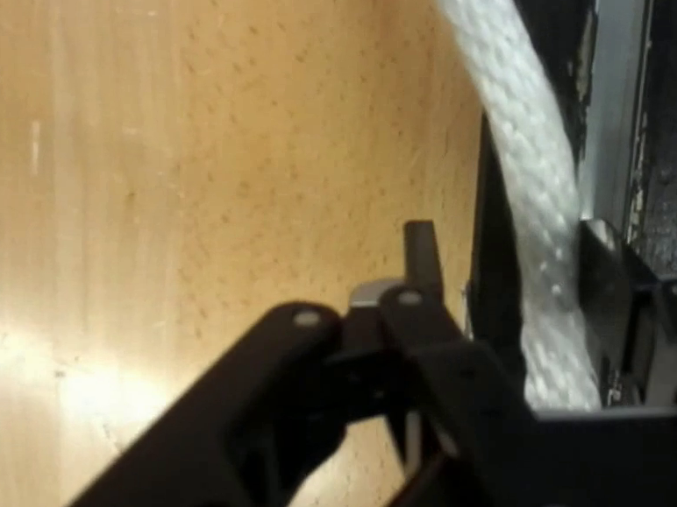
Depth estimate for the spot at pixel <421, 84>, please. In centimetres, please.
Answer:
Around 22.1 centimetres.
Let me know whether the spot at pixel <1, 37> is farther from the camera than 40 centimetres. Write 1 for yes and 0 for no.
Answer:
0
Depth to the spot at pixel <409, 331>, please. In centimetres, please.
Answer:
Estimated at 11.1 centimetres.
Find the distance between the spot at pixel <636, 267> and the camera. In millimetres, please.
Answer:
About 128 millimetres.
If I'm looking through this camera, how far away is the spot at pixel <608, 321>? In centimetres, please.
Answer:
Roughly 13.4 centimetres.
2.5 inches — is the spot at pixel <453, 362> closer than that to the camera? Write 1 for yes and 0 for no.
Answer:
0
